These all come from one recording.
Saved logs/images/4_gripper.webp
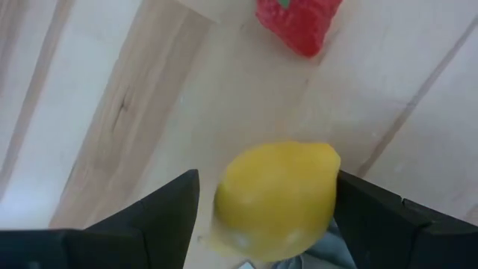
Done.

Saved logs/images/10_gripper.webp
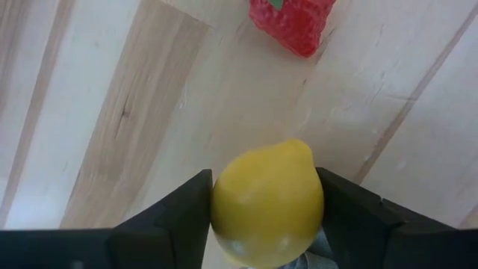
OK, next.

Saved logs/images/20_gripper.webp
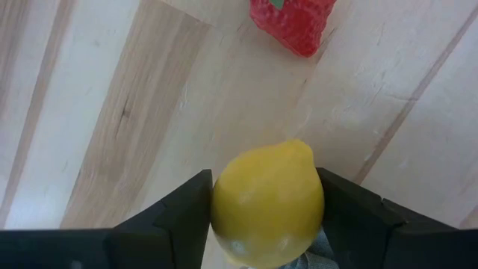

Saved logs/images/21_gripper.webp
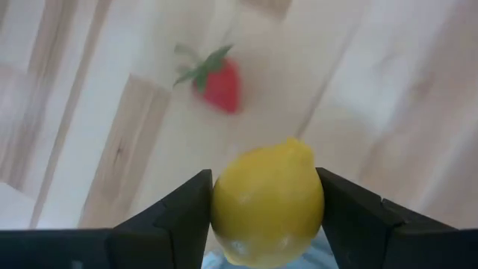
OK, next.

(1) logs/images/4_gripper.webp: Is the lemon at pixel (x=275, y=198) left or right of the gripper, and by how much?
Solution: right: 0.2 centimeters
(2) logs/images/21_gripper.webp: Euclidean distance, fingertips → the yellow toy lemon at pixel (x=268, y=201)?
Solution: 2.8 centimeters
